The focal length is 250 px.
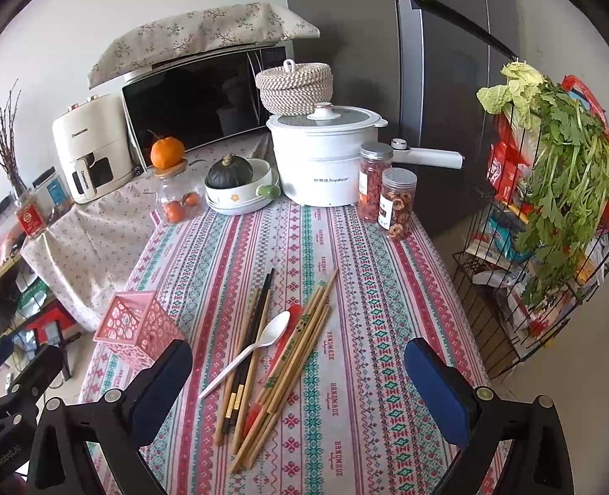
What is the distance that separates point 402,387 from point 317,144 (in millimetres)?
390

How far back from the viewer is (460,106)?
556mm

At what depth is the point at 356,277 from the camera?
0.382 metres

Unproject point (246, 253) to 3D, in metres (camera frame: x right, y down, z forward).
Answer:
(-0.102, 0.010, 0.443)

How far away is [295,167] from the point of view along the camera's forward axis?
47.0 cm

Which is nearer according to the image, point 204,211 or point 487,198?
point 487,198

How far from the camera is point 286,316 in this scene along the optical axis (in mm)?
313

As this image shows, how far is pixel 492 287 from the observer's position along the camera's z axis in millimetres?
432

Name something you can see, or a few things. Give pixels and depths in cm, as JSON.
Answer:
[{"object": "red utensil", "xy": [289, 329], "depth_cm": 31.4}, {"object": "patterned tabletop", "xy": [339, 275], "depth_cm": 39.0}, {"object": "white spoon", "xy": [264, 336], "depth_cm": 31.0}]

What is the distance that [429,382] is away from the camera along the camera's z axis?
0.079 m

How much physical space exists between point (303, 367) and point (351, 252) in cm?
21.2

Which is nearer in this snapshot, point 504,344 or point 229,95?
point 504,344

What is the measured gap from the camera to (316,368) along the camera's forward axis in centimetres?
27.6

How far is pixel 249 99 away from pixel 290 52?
0.197m

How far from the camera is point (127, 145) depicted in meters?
0.571

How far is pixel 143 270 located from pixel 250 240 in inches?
8.94

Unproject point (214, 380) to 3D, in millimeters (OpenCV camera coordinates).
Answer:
(-108, 158, 262)

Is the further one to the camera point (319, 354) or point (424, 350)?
point (319, 354)
